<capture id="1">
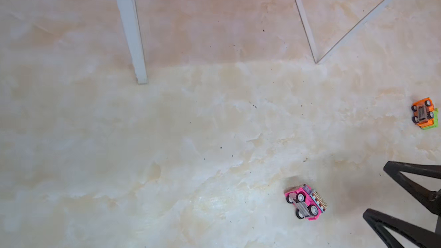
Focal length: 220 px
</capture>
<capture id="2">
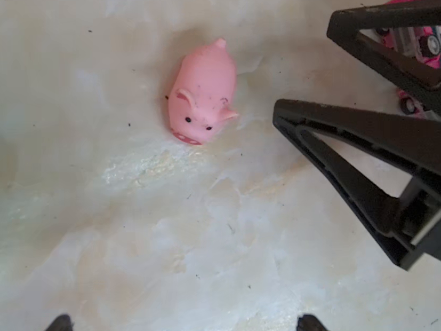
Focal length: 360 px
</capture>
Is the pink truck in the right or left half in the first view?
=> right
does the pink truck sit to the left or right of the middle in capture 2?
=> right
